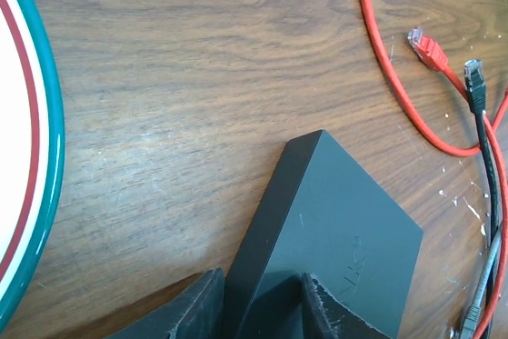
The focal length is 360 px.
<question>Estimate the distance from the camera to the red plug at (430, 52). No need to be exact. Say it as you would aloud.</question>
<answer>Twenty-seven centimetres.</answer>
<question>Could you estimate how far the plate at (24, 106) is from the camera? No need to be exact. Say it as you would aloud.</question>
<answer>Ten centimetres.</answer>
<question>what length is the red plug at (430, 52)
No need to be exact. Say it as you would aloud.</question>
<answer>Four centimetres.</answer>
